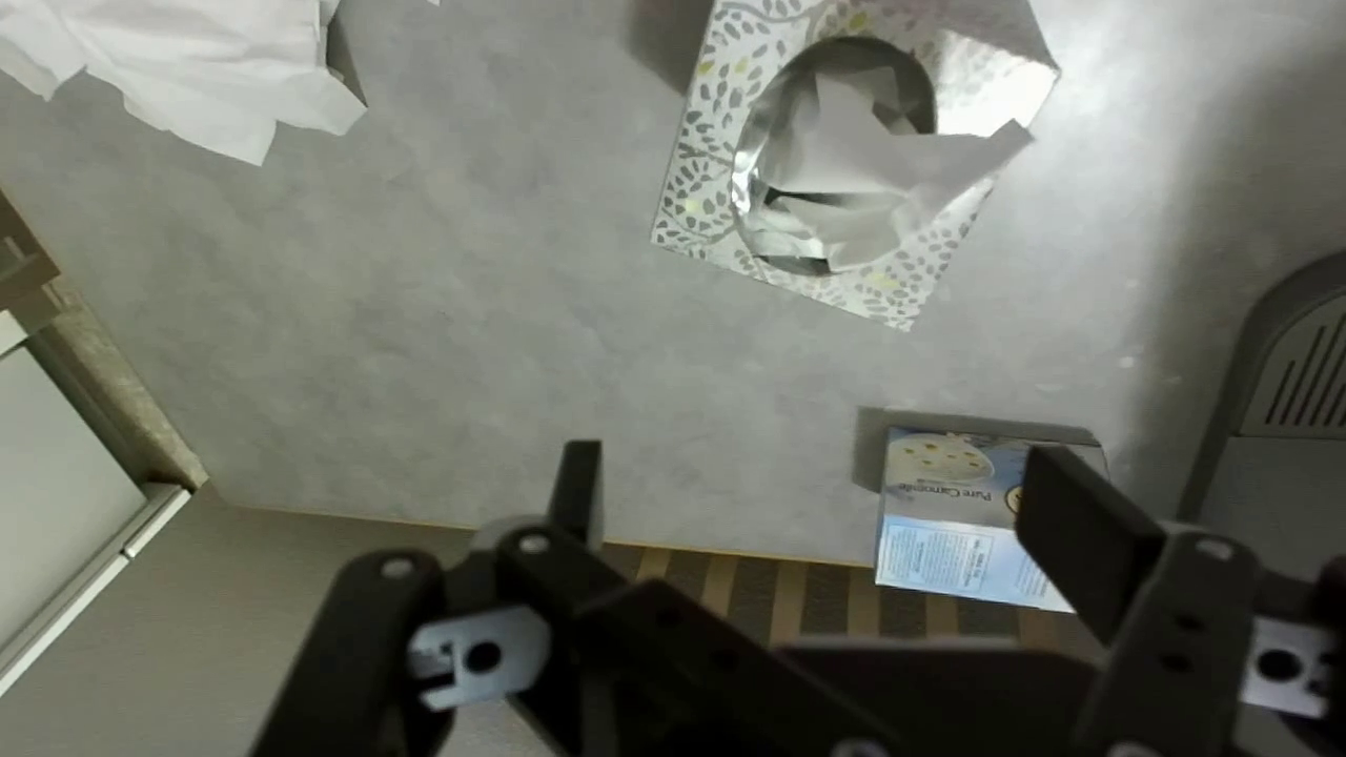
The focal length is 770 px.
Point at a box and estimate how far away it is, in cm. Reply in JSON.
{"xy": [951, 553], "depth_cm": 44.9}
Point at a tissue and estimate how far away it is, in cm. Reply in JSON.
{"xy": [857, 180], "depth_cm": 21.6}
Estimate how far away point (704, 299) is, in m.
0.482
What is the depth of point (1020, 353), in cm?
44.8
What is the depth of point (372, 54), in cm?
43.7
